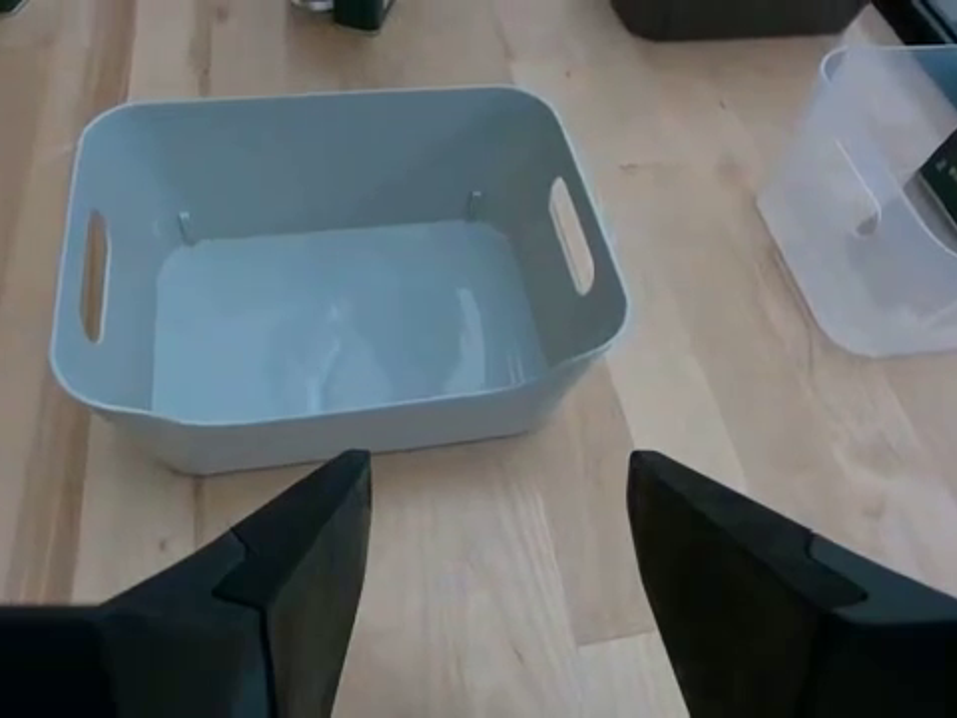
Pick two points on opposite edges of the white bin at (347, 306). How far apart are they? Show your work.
True size ≈ 19.5 cm
Opposite edges: (58, 295), (613, 263)
Apparent size = √((613 − 58)² + (295 − 263)²) = 556 px
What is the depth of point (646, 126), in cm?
39.8
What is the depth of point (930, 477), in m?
0.294
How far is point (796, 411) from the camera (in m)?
0.305
